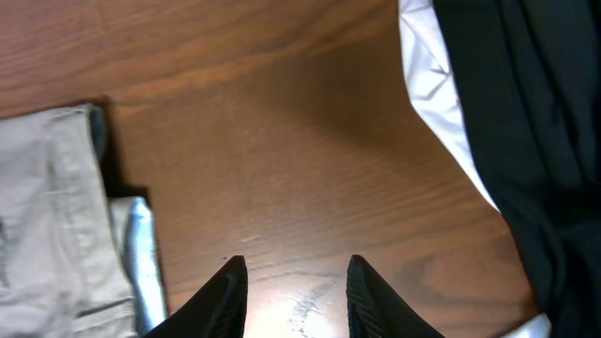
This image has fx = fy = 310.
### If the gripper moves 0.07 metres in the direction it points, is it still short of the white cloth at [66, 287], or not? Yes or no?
yes

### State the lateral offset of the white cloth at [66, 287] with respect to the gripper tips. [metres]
Best guess: 0.202 metres left.

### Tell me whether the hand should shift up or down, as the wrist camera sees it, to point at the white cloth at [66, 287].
Looks like down.

